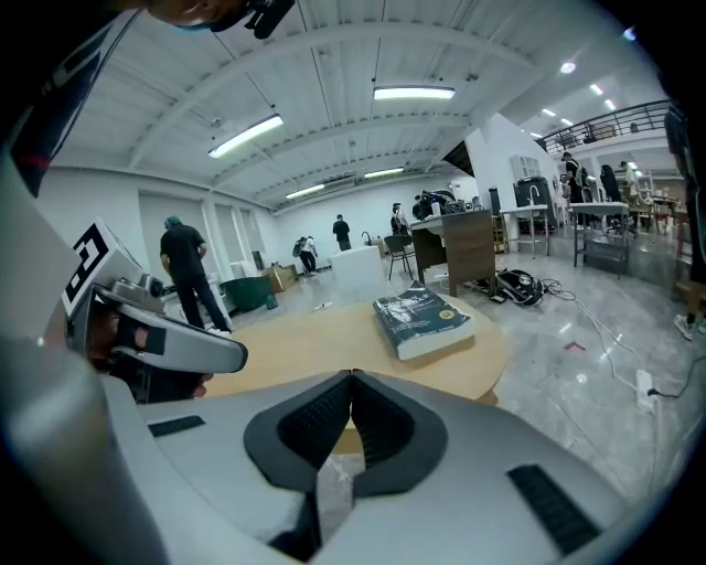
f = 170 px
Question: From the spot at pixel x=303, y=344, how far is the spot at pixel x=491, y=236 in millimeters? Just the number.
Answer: 1516

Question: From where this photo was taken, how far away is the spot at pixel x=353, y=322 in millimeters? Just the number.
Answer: 521

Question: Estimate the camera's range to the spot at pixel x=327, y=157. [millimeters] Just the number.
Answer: 3256

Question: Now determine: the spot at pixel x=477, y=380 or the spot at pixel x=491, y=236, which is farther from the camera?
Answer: spot at pixel x=491, y=236

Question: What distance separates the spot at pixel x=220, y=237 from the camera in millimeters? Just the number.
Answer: 2873

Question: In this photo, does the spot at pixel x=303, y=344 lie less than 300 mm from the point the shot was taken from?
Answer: No.

